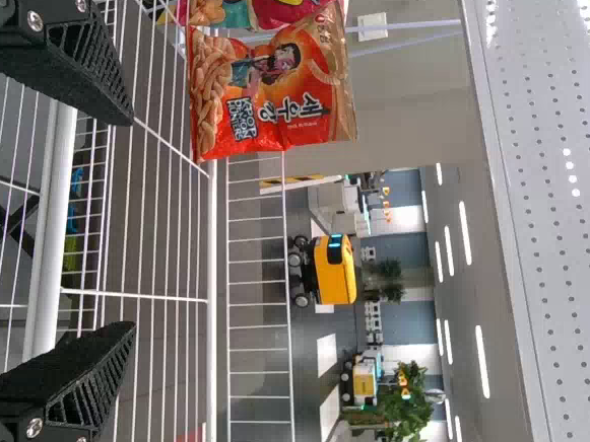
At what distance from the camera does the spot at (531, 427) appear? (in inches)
Approx. 16 inches
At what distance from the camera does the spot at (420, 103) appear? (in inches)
Approx. 63 inches
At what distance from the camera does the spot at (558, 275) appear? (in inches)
Approx. 17 inches
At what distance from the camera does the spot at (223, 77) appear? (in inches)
Approx. 18 inches
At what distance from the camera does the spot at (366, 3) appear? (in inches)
Approx. 67 inches
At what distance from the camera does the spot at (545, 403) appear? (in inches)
Approx. 16 inches
